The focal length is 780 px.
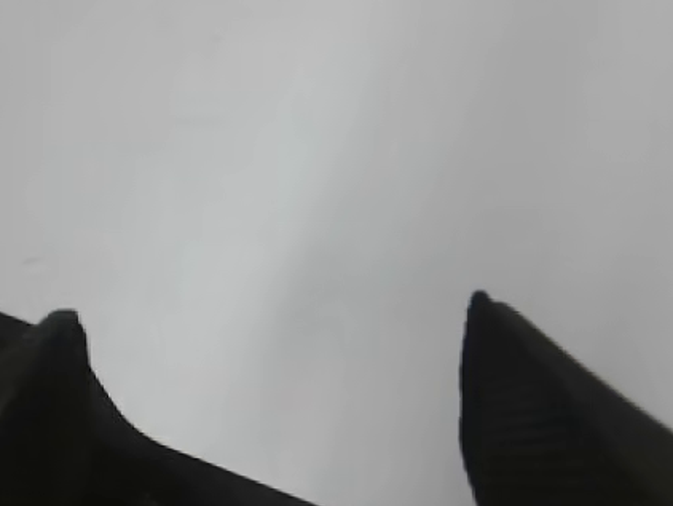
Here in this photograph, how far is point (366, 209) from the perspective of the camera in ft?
1.085

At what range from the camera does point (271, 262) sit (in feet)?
1.063

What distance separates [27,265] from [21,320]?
0.073ft

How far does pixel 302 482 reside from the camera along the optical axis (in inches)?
12.03

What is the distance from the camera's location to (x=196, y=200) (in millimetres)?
329

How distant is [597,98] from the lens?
0.346m

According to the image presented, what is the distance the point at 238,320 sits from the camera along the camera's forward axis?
1.045ft

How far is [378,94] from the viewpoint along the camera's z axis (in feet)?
1.124

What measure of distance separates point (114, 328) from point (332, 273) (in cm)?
9.2

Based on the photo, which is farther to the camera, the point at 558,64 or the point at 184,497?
the point at 558,64

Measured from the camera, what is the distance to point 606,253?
1.085 ft

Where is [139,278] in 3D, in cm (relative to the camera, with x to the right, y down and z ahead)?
(-8.1, 1.1, 32.0)

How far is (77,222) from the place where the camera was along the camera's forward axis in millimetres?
324

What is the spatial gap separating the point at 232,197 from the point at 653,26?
7.94 inches

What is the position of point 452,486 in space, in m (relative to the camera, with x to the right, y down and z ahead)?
(0.043, 0.087, 0.308)

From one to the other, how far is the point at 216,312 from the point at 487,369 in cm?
21.7

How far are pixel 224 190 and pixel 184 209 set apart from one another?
1.9cm

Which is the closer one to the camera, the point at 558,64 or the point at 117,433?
the point at 117,433

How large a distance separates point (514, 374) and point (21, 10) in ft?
1.045

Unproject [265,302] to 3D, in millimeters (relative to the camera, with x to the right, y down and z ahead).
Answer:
(-29, 20, 320)
